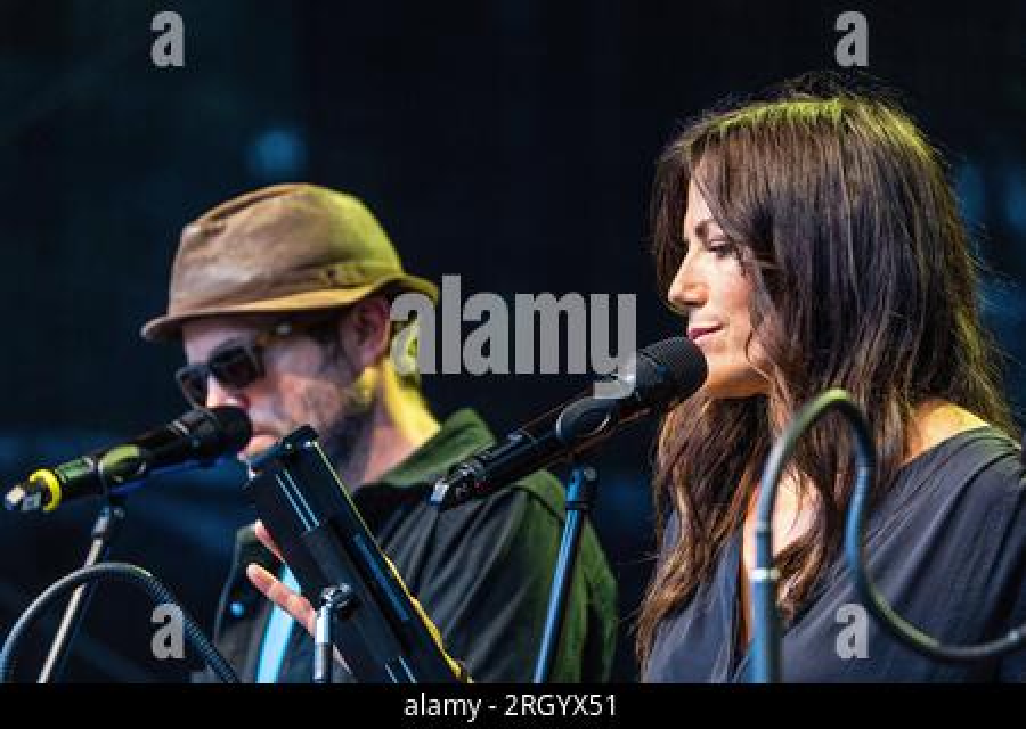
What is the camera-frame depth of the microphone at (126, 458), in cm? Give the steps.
Opposite edges: (3, 497), (250, 421)
Physical size parallel to the image plane: about 16.1 cm
Size in pixels = sqrt((250 - 3)^2 + (497 - 421)^2) = 258 px
Focal length: about 7890 px
Depth = focal length * physical size / size in pixels = 7890 * 16.1 / 258 = 492.4 cm
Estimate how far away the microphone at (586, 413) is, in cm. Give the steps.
Opposite edges: (430, 498), (702, 354)
Physical size parallel to the image plane: about 17.6 cm
Size in pixels = sqrt((702 - 430)^2 + (498 - 354)^2) = 308 px
Depth = focal length * physical size / size in pixels = 7890 * 17.6 / 308 = 450.9 cm
